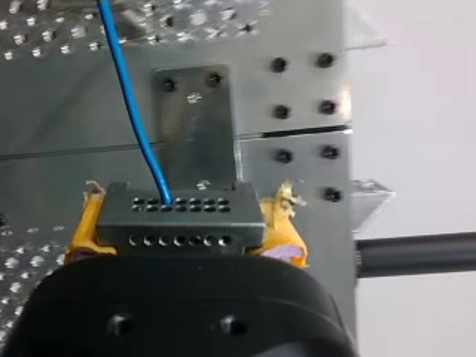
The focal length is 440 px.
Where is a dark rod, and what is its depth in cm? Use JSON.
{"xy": [461, 252], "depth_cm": 34.0}
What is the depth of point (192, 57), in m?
0.299
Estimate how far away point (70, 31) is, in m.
0.302
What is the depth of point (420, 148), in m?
0.335
